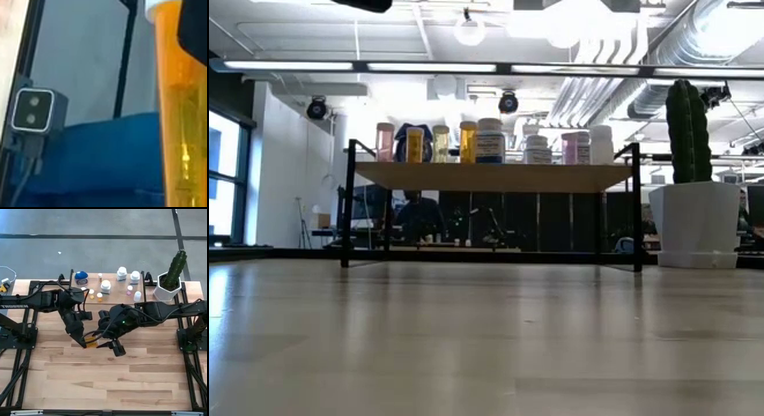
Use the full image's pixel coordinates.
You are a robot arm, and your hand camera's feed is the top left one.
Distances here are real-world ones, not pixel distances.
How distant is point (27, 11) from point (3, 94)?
0.321ft

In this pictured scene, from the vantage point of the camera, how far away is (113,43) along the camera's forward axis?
86.37 inches

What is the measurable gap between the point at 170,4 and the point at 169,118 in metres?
0.023

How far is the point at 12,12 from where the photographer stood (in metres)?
0.501

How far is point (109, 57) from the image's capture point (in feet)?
7.084

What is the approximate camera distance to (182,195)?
8.5 cm

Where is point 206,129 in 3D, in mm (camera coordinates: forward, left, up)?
(82, -20, -5)

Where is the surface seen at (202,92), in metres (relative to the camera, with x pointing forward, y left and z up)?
(0.083, -0.019, 0.002)

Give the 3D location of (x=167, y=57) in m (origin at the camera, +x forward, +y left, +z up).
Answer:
(0.089, -0.013, 0.009)

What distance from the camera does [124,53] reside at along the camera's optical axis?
89.72 inches

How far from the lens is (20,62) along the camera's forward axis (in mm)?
508

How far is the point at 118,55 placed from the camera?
224.2 cm

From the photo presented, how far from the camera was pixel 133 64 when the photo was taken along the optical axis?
7.720 feet

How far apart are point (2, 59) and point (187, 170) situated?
423 millimetres

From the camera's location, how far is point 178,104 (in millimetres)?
87

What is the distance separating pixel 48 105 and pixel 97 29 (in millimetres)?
1653

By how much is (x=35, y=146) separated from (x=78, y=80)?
149.6cm
